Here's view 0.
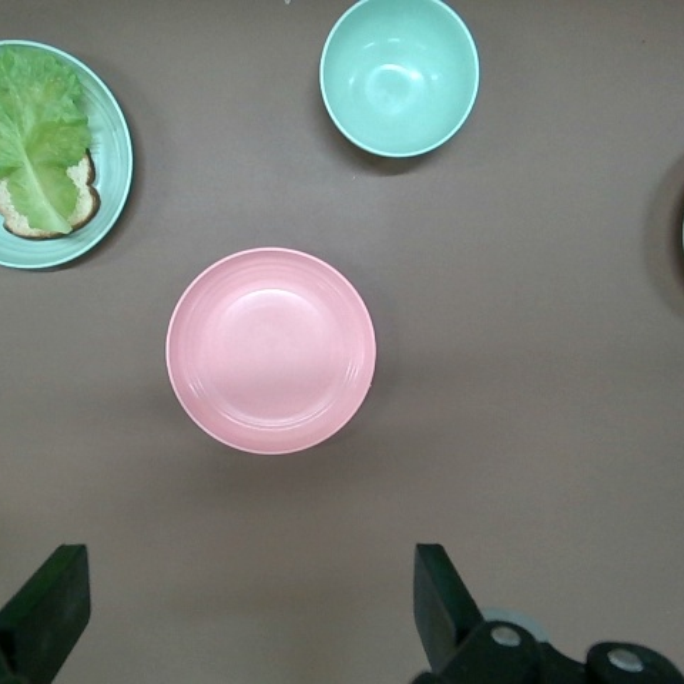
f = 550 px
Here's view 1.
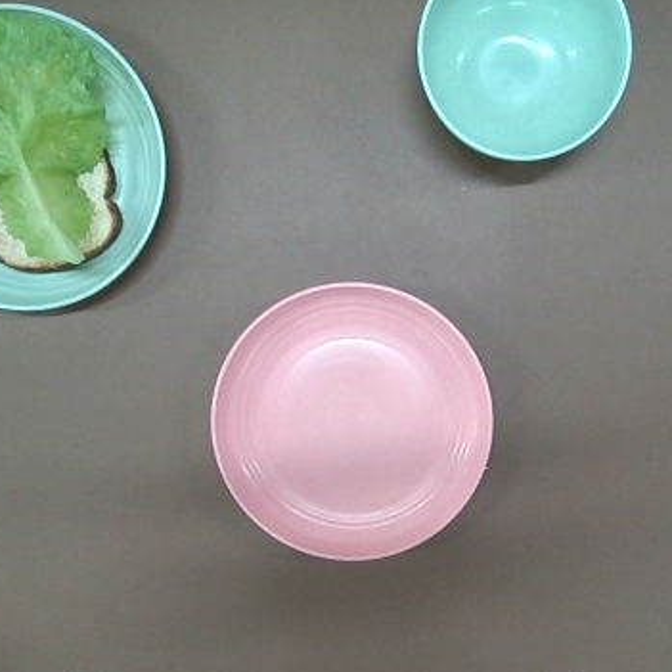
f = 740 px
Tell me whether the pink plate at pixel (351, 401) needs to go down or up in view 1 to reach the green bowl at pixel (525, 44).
up
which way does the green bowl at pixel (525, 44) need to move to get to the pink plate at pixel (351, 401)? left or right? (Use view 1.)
left
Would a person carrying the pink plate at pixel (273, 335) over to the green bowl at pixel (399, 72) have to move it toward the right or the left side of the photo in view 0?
right
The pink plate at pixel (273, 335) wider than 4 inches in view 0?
yep
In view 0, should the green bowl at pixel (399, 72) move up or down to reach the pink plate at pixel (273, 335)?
down
